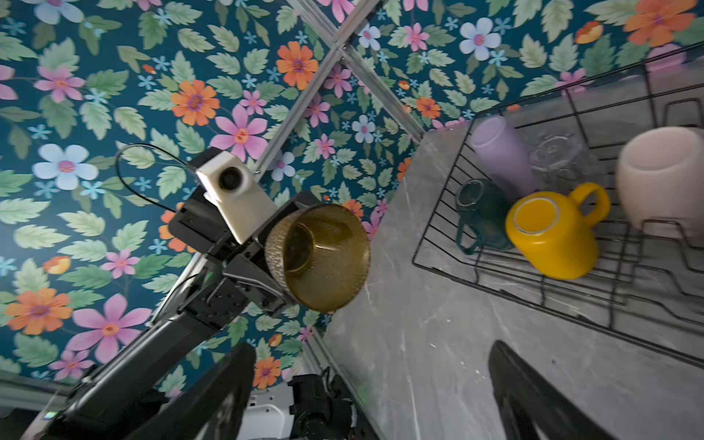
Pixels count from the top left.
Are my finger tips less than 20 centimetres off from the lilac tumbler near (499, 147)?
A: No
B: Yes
A: No
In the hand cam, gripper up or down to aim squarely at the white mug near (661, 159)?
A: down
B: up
B: up
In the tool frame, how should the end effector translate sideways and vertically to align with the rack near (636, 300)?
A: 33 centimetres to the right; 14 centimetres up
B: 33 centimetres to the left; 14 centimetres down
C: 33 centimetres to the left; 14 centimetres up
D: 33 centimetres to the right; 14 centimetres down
D: 33 centimetres to the right; 14 centimetres down
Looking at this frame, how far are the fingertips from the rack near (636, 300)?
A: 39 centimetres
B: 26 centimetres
A: 39 centimetres
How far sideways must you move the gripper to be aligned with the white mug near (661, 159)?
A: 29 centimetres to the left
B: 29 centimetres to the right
B: 29 centimetres to the right
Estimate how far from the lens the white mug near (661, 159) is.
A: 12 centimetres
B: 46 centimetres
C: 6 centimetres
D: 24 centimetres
D: 24 centimetres
